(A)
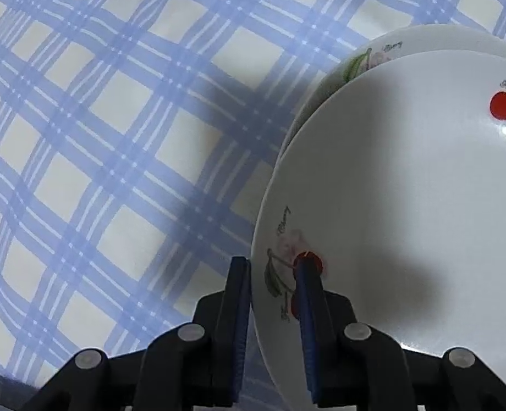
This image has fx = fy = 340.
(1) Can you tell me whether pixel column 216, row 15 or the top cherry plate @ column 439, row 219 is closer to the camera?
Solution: the top cherry plate @ column 439, row 219
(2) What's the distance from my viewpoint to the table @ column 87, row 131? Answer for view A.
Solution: around 17.0 centimeters
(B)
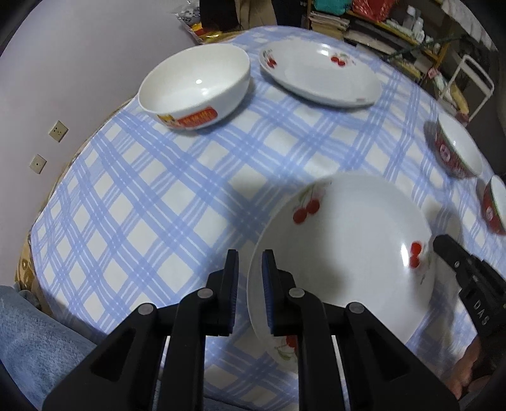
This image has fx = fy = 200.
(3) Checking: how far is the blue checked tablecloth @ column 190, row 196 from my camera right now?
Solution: around 19.2 centimeters
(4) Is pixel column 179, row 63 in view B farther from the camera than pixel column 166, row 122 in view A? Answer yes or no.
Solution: yes
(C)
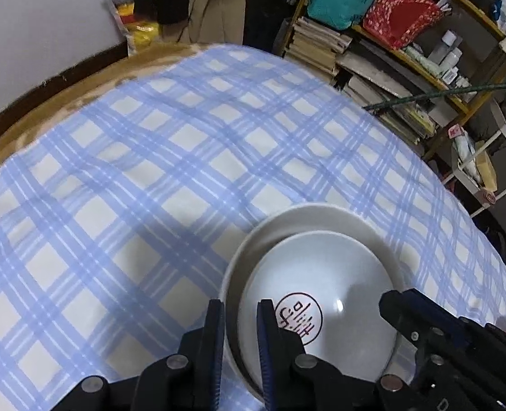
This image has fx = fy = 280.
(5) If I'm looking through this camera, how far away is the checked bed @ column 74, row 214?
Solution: around 19.5 centimeters
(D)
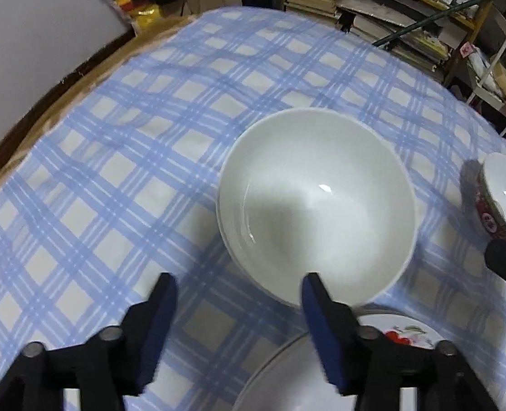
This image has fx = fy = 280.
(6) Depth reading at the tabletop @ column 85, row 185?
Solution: around 23.1 centimeters
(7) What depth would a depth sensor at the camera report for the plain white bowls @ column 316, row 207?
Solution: around 20.9 centimeters
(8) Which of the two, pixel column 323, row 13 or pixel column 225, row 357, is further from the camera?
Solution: pixel column 323, row 13
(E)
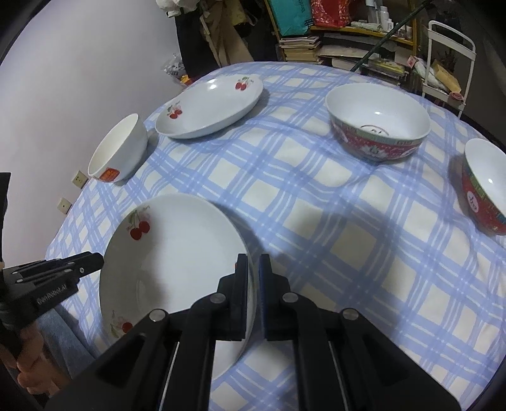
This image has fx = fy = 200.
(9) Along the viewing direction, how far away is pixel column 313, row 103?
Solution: around 22.9 centimeters
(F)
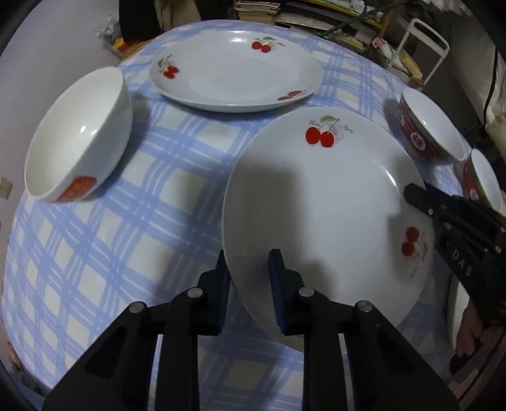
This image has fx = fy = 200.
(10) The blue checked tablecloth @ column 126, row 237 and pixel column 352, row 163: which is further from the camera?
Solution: pixel column 352, row 163
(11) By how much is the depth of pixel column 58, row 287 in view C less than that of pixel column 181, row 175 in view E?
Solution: 6.8 centimeters
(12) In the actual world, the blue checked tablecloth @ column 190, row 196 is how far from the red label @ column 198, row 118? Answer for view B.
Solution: around 8.0 centimeters
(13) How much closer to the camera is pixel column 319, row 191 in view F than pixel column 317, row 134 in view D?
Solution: 4.9 centimeters
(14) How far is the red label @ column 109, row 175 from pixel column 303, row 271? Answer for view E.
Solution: around 30.3 centimeters
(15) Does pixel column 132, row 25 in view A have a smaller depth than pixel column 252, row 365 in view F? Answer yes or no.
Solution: no
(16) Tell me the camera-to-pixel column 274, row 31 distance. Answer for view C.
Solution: around 91.9 centimeters
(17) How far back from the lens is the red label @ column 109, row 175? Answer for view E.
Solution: around 24.6 centimeters
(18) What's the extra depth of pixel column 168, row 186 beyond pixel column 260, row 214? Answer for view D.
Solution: around 3.9 centimeters
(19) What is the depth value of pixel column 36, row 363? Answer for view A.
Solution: around 16.2 centimeters
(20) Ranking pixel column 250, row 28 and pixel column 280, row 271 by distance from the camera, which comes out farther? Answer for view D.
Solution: pixel column 250, row 28
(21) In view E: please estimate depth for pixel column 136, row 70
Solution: around 76.5 centimeters
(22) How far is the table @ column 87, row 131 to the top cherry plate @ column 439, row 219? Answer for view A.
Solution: around 18.7 centimeters
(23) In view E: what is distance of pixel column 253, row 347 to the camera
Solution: around 12.4 centimeters
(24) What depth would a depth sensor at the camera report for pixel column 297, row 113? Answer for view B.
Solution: around 21.0 centimeters
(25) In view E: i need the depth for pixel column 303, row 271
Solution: around 14.3 centimeters
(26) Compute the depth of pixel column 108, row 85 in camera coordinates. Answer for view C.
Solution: around 31.6 centimeters
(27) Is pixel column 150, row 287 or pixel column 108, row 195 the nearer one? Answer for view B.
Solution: pixel column 150, row 287
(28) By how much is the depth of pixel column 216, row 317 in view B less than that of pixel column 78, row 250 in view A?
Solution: 9.9 centimeters
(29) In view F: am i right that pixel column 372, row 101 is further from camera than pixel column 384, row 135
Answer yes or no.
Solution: yes
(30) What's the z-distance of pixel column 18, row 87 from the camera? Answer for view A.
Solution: around 17.6 centimeters
